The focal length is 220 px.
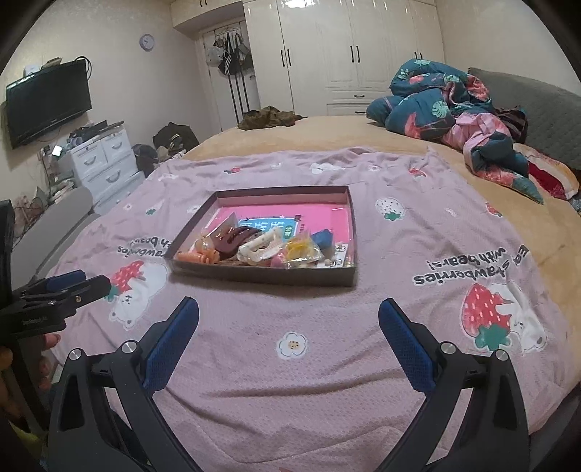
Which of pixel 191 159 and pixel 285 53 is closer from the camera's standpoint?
pixel 191 159

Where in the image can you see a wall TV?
[47, 102]

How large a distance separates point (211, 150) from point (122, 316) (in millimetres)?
982

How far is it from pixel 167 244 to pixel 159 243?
0.88 inches

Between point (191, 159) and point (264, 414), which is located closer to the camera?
point (264, 414)

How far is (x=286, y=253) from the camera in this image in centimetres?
31.3

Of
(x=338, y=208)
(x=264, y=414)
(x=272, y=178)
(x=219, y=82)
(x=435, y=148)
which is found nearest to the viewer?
(x=264, y=414)

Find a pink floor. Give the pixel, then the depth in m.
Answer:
[340,225], 0.401 m

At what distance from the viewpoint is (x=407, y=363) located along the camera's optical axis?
0.238 feet

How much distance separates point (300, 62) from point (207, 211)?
99.00 inches

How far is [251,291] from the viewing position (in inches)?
12.13

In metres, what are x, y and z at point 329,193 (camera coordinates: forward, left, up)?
(0.455, -0.086, 0.094)

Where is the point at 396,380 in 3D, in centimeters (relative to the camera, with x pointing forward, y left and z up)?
(17.1, -10.9, -14.3)

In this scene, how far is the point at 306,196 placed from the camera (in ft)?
1.538

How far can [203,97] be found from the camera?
2.770 metres

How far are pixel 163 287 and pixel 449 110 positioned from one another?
1.229 m

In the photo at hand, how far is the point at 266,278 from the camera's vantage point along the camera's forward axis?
30.5 cm

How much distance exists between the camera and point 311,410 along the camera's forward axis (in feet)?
0.540

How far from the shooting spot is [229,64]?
245.4cm
